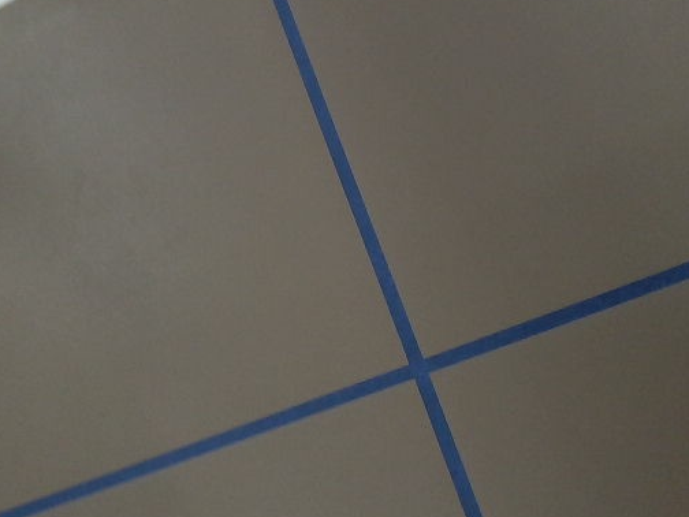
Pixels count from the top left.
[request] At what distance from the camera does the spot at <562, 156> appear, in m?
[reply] around 0.399 m
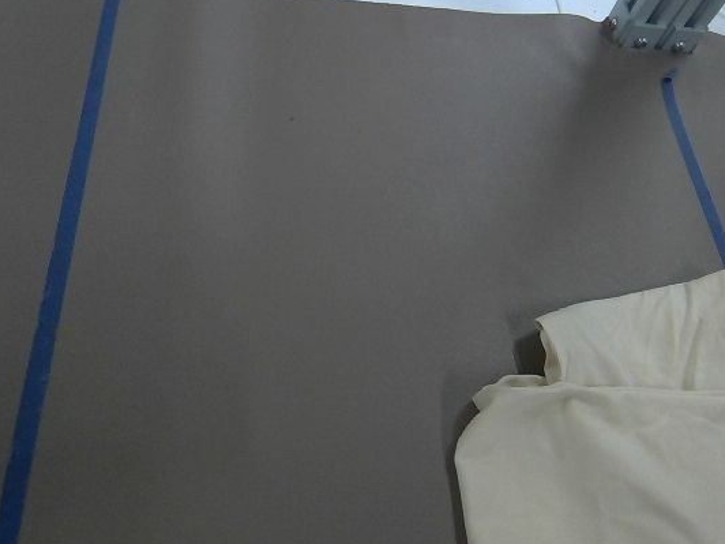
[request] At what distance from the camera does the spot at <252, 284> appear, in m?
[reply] around 0.341 m
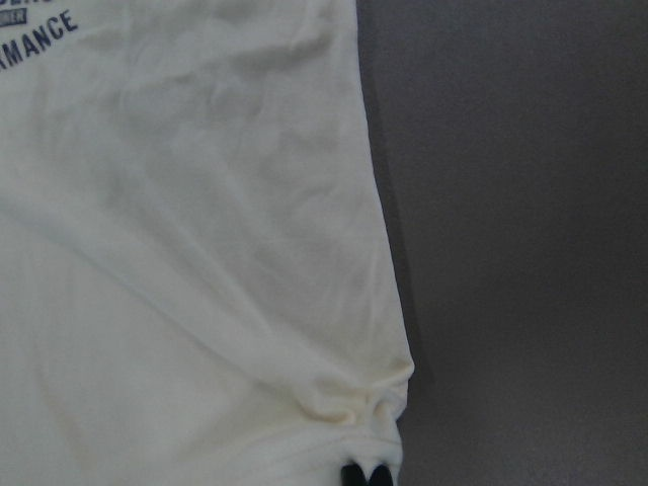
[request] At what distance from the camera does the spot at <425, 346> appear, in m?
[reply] around 0.196 m
